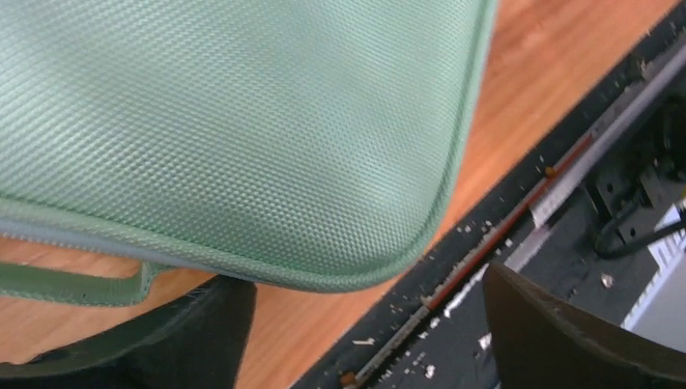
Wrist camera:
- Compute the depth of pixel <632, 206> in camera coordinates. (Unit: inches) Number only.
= 11.9
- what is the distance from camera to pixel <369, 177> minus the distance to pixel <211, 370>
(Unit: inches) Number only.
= 0.9
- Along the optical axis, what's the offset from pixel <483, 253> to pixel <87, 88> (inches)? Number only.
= -6.7
